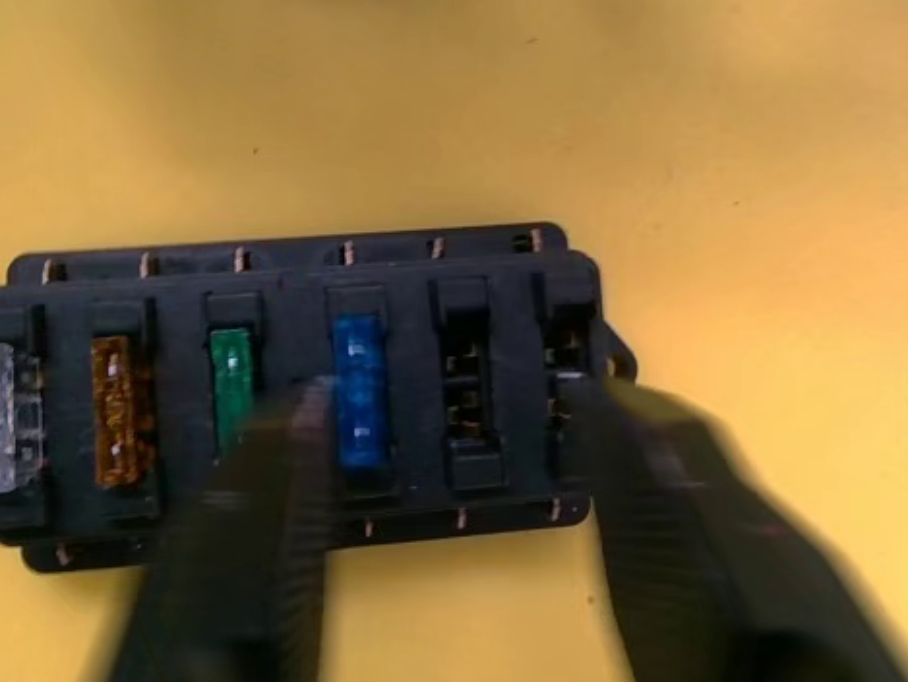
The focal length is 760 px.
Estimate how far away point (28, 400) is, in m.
0.108
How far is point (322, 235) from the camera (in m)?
0.137
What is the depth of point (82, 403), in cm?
10.9
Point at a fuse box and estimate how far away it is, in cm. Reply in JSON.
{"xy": [121, 363], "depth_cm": 10.8}
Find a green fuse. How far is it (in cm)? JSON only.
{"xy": [227, 343], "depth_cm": 10.9}
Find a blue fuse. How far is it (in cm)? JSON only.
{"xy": [361, 398], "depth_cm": 10.9}
